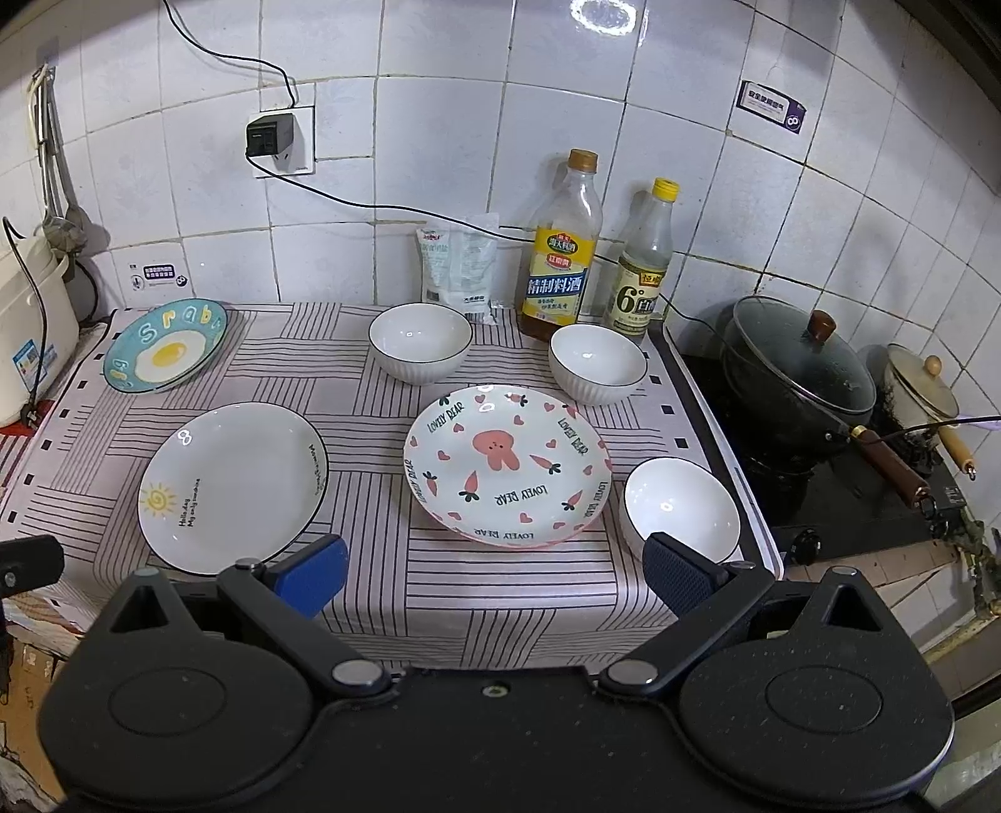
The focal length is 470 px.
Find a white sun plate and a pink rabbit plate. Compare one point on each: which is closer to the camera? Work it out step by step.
White sun plate: pixel (233, 484), depth ≈ 40.5 cm
Pink rabbit plate: pixel (507, 464), depth ≈ 46.2 cm
Comparison: 40.5 < 46.2
Closer to the camera: white sun plate
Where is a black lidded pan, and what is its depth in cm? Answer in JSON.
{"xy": [801, 369], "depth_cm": 49.2}
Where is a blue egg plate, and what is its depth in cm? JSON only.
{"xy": [164, 345], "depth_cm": 53.1}
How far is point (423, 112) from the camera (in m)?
0.455
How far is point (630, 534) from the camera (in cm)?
37.6
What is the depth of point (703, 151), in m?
0.495
